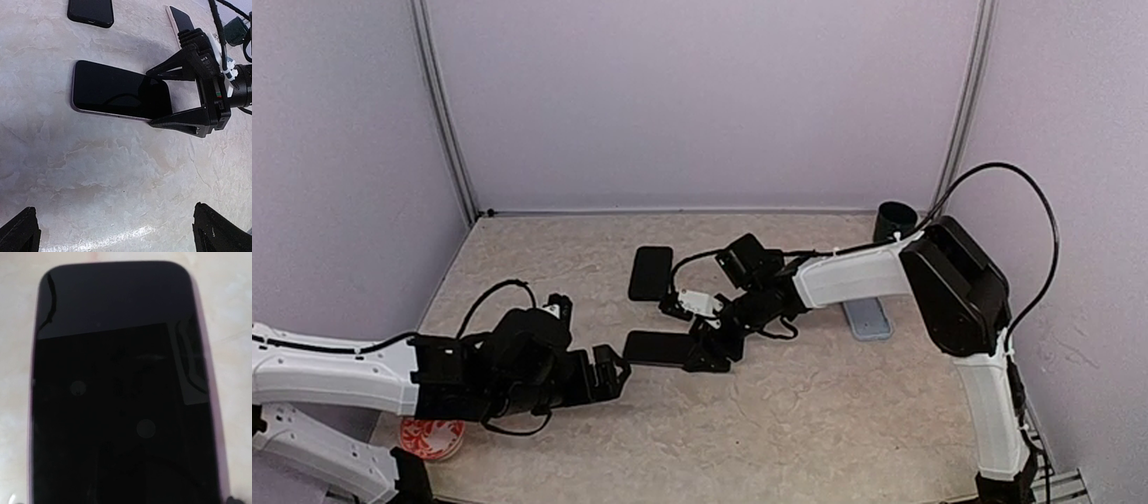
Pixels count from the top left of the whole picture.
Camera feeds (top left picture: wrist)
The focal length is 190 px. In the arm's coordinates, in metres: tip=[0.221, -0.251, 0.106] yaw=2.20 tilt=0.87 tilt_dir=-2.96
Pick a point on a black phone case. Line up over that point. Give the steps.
Black phone case: at (91, 11)
Where the gripper would land: (72, 201)
Gap right in the picture ≈ 0.007 m
Gap up in the picture ≈ 0.267 m
Picture right, in the arm's axes = (cos(yaw), sin(yaw)) = (cos(2.20), sin(2.20)) = (-0.589, 0.808)
Picture up, in the arm's axes = (-sin(yaw), cos(yaw)) = (-0.808, -0.589)
Move = gap right × picture right + gap up × picture up = 0.007 × (-0.589, 0.808) + 0.267 × (-0.808, -0.589) = (-0.220, -0.152) m
Target = tip + move = (0.221, -0.251) + (-0.220, -0.152) = (0.001, -0.403) m
Distance to move = √((-0.220)² + (-0.152)²) = 0.267 m
Already lined up (within 0.02 m)? 0.267 ≥ 0.02, so no
